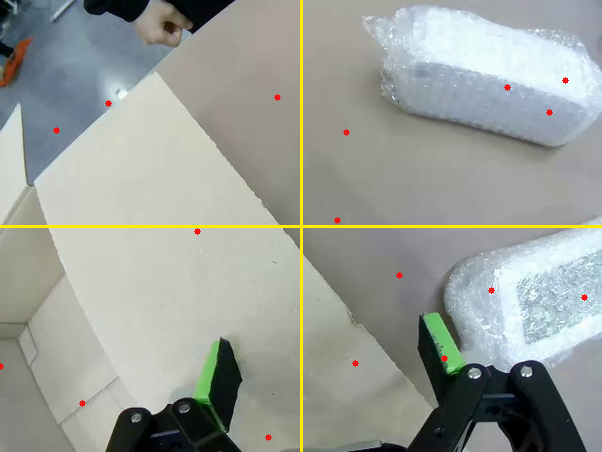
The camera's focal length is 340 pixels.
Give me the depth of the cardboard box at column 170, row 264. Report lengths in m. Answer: 0.152 m
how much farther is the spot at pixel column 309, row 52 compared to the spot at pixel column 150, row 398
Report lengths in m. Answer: 0.124 m
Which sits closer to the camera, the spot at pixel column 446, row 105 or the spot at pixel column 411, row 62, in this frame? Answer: The spot at pixel column 411, row 62
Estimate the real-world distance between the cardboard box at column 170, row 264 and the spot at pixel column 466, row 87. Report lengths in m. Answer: 0.202 m
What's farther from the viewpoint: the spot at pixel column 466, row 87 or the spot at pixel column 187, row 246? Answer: The spot at pixel column 466, row 87
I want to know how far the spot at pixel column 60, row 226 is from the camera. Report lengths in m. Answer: 0.175 m
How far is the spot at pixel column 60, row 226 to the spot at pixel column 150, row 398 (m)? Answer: 0.118 m
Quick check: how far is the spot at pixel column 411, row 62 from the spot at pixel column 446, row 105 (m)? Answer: 0.052 m
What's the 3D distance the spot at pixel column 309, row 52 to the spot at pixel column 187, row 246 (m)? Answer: 0.213 m
